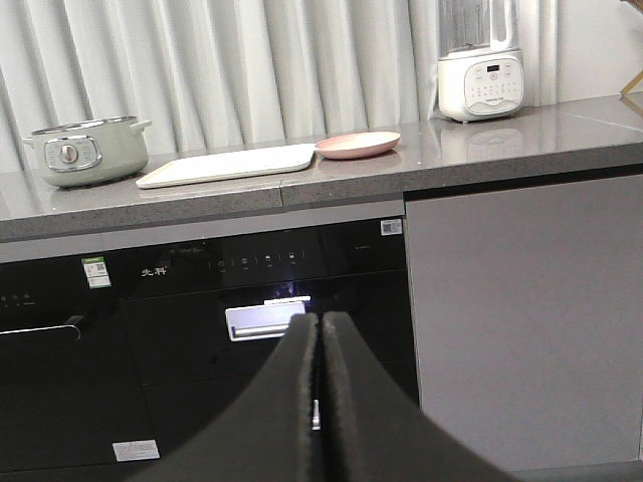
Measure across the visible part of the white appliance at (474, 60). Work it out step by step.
Actual size: about 20.5 cm
Edge pixels: (439, 60), (521, 60)
Size in the image = 521 - 439 = 82 px
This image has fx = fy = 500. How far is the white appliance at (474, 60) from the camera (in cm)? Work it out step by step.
Distance = focal length * actual size / size in the image = 500 * 20.5 / 82 = 125.0 cm
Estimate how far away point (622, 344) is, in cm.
101.8
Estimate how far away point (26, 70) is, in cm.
151.7
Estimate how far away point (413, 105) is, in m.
1.496
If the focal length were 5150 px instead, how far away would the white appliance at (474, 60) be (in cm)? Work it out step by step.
Distance = focal length * actual size / size in the image = 5150 * 20.5 / 82 = 1287.5 cm
